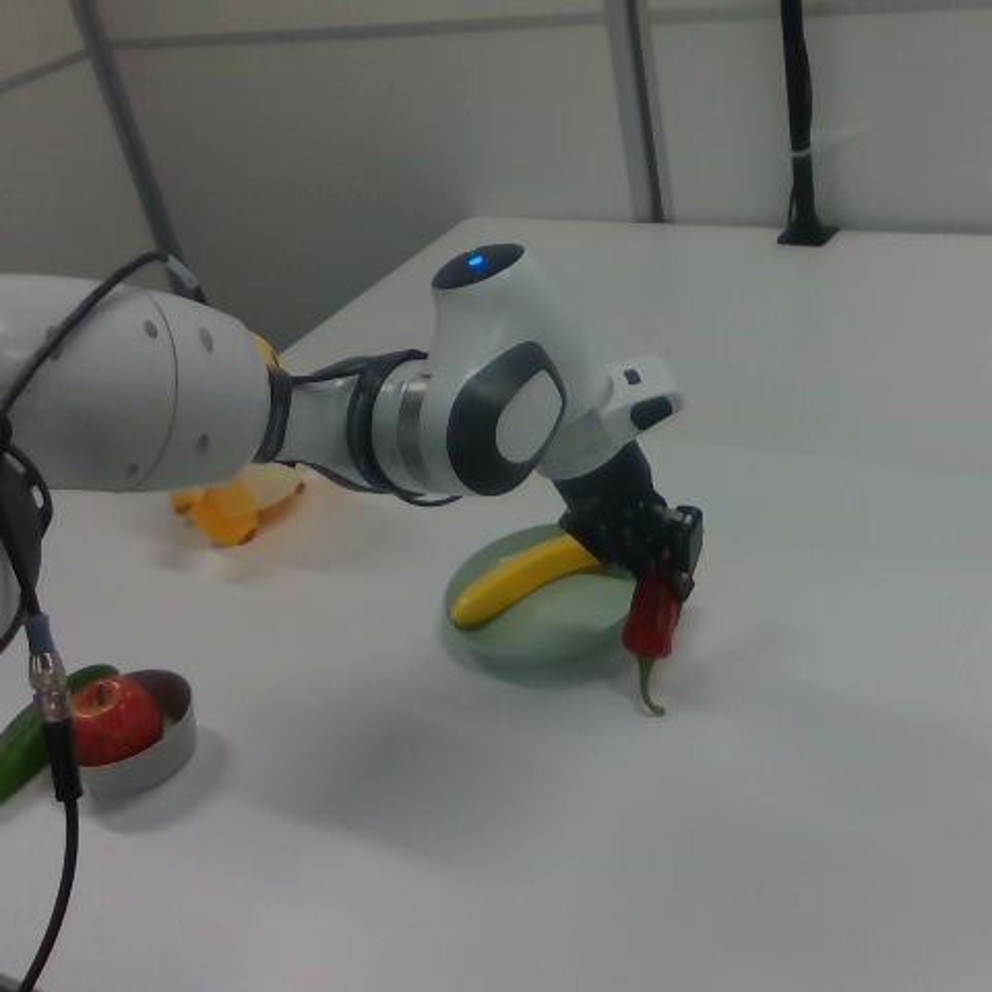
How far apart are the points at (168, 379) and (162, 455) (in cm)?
4.1
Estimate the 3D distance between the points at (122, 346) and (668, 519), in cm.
48.6
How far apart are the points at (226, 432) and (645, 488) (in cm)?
40.2
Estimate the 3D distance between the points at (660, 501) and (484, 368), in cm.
22.6
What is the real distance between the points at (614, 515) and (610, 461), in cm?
4.5
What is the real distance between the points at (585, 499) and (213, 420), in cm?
37.4
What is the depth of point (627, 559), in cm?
106.5
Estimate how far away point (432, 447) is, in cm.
82.9
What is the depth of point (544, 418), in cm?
85.9
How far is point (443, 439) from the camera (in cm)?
82.2
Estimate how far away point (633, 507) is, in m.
0.986
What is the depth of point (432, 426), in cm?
82.5
